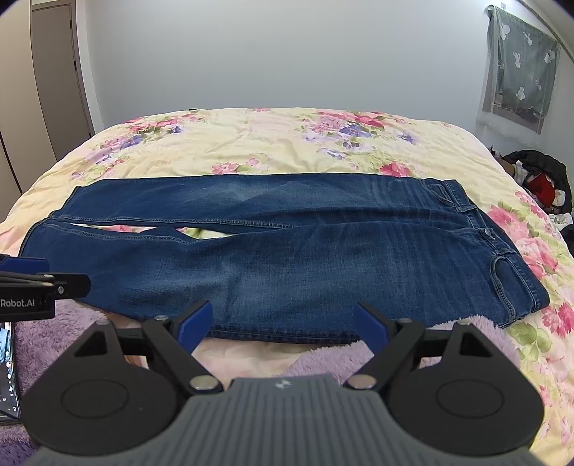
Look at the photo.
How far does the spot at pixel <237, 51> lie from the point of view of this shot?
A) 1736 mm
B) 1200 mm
A)
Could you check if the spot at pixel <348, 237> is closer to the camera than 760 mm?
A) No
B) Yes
B)
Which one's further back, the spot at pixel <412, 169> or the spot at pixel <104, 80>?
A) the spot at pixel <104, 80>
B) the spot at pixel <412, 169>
A)
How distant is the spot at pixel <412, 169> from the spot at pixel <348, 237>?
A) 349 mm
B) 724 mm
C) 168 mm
A)
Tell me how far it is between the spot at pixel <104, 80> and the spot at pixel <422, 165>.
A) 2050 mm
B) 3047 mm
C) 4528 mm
B)
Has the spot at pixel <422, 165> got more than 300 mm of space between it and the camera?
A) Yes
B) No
A)
